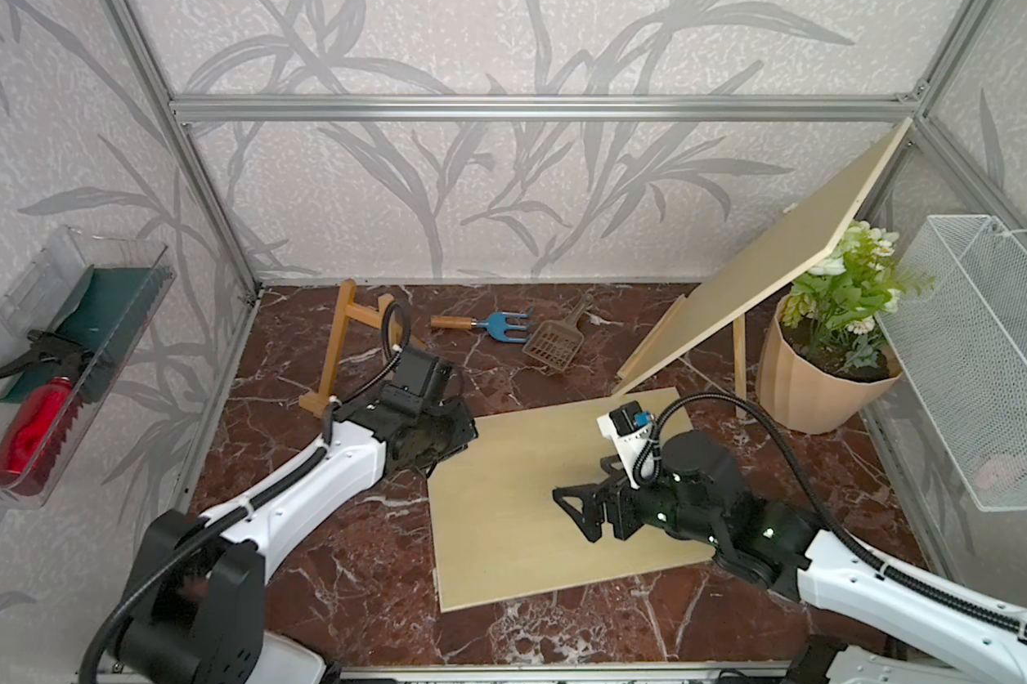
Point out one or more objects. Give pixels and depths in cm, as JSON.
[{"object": "blue garden fork", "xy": [498, 324], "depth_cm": 116.0}, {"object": "green white-flowered plant", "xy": [845, 300], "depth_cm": 84.0}, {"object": "beige ribbed flower pot", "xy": [813, 377], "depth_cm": 86.9}]
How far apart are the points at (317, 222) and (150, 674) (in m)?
0.858
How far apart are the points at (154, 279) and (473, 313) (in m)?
0.572
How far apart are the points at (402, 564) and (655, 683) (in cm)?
37.7
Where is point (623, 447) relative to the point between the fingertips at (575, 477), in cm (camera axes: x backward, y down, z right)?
8.0, -5.4, 4.7
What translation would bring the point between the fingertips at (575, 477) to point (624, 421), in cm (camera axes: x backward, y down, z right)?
9.6, -8.6, 4.5
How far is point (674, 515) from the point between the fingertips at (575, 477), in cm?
15.3
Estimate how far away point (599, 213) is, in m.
1.152
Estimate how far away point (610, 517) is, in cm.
68.5
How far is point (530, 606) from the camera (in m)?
0.835
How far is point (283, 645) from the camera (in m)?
0.580
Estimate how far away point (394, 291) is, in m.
1.222
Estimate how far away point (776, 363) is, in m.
0.934
